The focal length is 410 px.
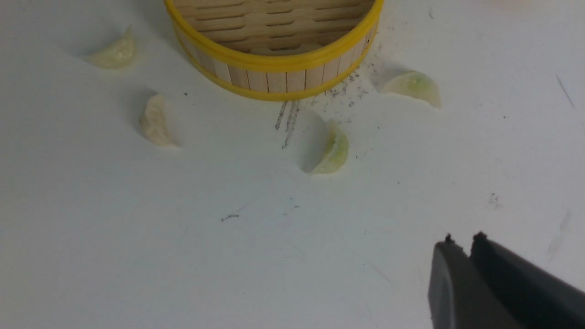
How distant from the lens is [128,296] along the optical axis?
0.36 metres

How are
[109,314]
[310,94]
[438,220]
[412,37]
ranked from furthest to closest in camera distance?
[412,37] → [310,94] → [438,220] → [109,314]

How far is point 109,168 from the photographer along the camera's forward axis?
0.41 metres

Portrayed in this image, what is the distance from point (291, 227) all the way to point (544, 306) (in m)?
0.31

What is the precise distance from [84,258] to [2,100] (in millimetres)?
198

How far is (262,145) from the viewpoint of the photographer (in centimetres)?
41.6

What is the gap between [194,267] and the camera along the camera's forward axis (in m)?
0.37

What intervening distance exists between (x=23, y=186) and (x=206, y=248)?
0.19 m

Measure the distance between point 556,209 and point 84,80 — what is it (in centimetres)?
49.1

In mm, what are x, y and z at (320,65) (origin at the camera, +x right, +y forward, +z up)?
(18, 388, 100)

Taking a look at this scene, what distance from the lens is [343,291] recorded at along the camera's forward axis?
0.37 metres

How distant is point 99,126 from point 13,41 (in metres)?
0.15

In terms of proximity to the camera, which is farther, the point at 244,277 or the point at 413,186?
the point at 413,186

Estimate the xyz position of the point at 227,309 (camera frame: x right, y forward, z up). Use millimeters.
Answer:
(-64, 362, -120)

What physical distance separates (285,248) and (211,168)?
10.7 cm

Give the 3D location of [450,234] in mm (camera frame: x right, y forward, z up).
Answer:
(139, 388, -58)

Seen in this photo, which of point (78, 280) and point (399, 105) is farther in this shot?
point (399, 105)

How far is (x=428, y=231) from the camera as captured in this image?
1.273 feet

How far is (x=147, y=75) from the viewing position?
44.1 centimetres

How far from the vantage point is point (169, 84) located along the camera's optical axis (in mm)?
438

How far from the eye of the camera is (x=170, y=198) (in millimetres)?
396

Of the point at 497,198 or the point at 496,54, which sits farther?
the point at 496,54

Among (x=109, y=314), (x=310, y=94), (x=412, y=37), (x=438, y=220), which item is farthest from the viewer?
(x=412, y=37)
